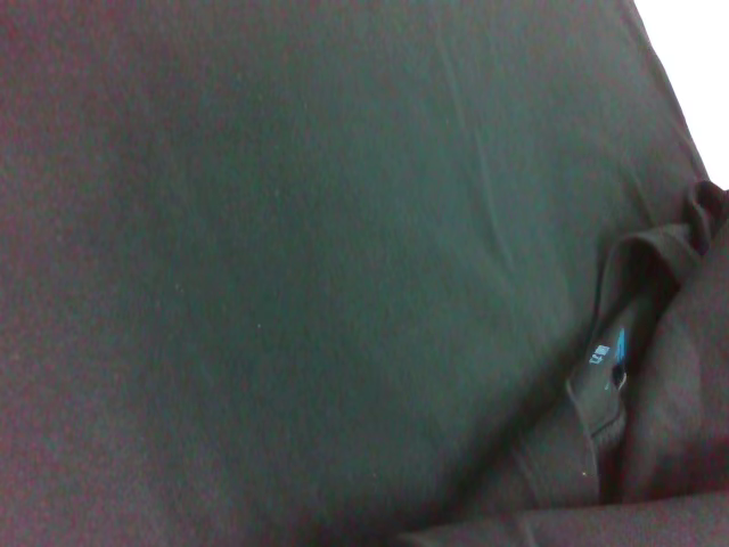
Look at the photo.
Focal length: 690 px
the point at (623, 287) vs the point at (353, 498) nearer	the point at (353, 498)
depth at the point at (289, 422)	194 millimeters
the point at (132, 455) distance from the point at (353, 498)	68 millimeters
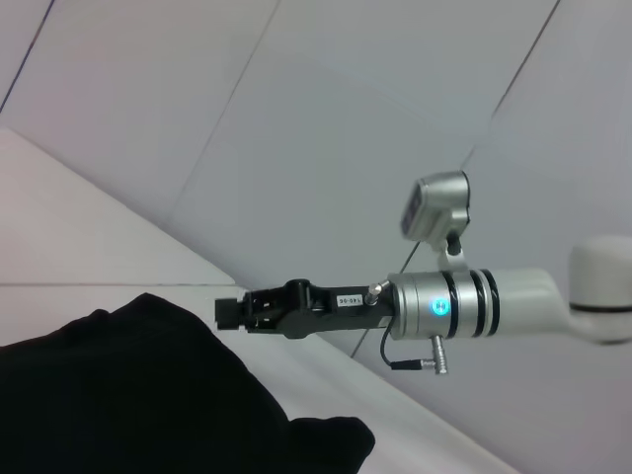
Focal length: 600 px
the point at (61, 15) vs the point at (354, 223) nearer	the point at (354, 223)
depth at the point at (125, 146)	1002 millimeters
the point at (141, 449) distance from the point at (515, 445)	601 millimeters
